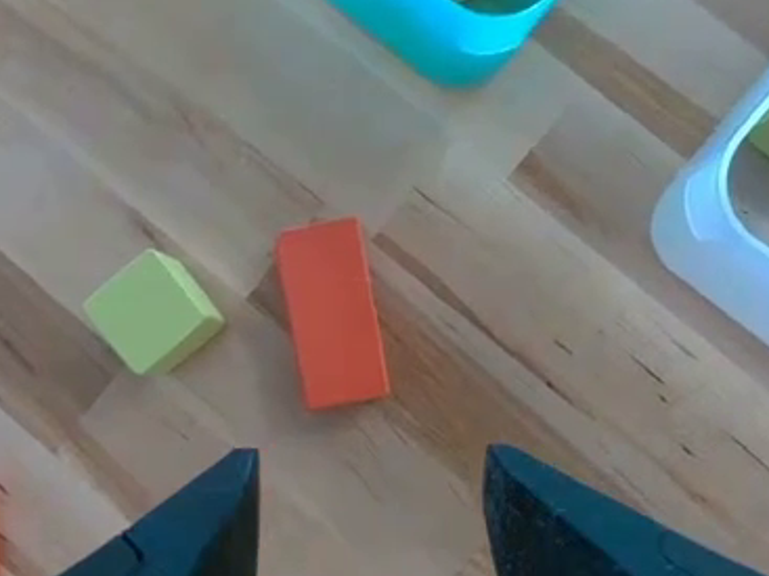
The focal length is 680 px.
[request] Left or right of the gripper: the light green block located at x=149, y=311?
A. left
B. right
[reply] A.
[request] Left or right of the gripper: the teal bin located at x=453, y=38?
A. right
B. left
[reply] A.
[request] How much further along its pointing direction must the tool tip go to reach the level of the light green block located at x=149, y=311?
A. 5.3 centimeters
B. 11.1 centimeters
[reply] B.
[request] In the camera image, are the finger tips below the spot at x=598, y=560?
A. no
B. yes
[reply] A.
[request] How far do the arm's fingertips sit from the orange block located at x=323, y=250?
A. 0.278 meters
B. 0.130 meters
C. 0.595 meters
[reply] B.
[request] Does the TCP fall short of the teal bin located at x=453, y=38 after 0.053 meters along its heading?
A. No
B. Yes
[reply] B.
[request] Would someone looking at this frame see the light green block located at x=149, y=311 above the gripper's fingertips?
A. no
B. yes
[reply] B.
